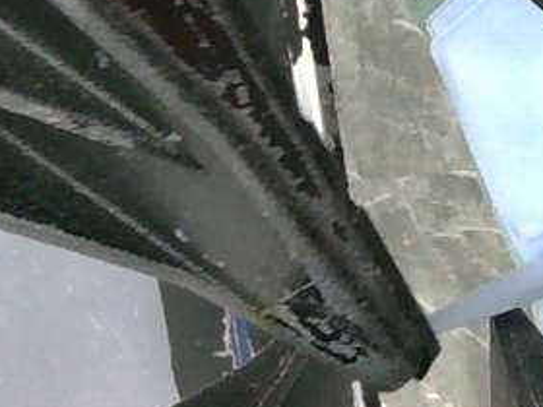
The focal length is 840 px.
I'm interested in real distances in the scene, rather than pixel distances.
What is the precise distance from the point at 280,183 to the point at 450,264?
143 mm

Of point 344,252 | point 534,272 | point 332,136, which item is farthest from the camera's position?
point 332,136

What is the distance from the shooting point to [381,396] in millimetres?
250

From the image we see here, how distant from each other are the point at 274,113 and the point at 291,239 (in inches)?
0.57

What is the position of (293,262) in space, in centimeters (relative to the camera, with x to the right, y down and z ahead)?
(0.3, 0.6, 8.9)

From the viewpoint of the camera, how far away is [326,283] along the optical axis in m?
0.09

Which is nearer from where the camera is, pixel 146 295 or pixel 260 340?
pixel 260 340

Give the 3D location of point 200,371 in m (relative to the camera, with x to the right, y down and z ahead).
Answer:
(-0.025, 0.064, 0.330)

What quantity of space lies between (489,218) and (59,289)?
0.981ft

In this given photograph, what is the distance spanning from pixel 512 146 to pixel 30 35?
127mm

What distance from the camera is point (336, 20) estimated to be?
23.9 cm

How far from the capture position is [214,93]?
7.5cm

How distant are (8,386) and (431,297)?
1.316 ft

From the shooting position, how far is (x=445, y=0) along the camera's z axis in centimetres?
20.2

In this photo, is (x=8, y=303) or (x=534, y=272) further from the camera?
(x=8, y=303)

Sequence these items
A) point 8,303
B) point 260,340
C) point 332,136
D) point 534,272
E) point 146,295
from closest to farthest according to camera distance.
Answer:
1. point 534,272
2. point 332,136
3. point 260,340
4. point 146,295
5. point 8,303

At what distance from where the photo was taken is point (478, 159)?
19.9 centimetres

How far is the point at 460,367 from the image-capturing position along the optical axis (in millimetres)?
218

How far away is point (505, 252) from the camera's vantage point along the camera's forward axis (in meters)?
0.20

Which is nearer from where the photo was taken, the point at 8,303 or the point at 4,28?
the point at 4,28

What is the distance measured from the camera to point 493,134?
0.634 ft

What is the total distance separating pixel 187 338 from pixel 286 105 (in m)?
0.27

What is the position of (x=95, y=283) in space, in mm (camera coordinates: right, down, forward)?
(-77, 37, 408)
